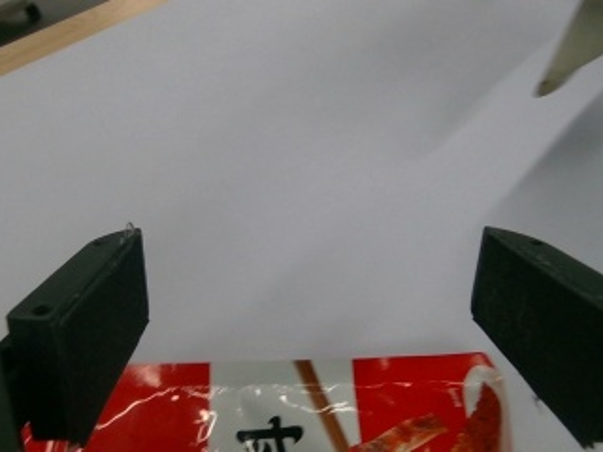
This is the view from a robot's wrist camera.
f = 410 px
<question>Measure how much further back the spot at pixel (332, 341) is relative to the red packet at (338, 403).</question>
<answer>31 mm</answer>
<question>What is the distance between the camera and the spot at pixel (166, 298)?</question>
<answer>197 mm</answer>
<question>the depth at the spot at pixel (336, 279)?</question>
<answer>204 mm</answer>
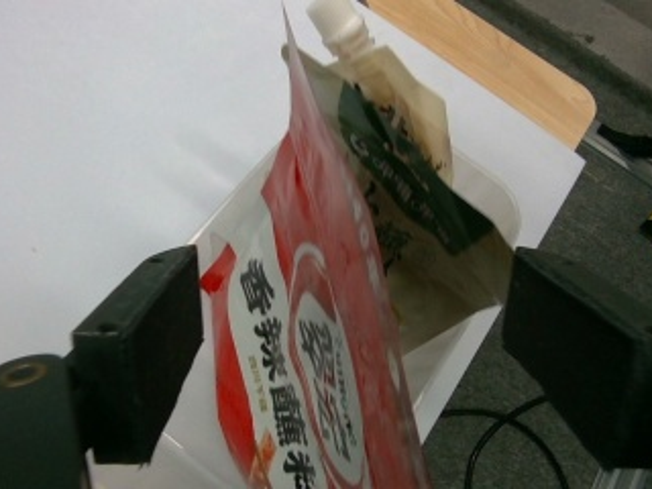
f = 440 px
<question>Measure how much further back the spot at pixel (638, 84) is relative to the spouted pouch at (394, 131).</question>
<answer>1075 mm</answer>
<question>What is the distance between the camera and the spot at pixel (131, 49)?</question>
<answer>342 mm</answer>
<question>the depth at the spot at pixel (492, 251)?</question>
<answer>164 mm</answer>
